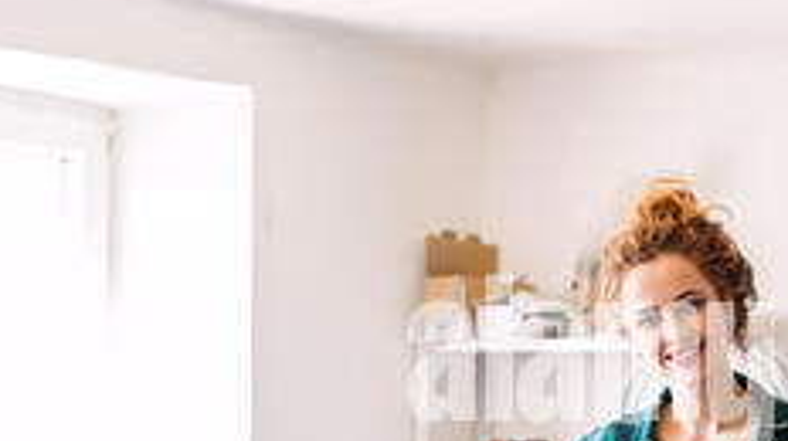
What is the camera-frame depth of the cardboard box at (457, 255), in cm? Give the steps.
Opposite edges: (423, 252), (499, 252)
Actual span across the view ≈ 17.7 cm
Span in the image = 499 − 423 = 76 px
Focal length ≈ 1830 px
Distance = focal length × actual span / span in the image = 1830 × 17.7 / 76 = 426.2 cm
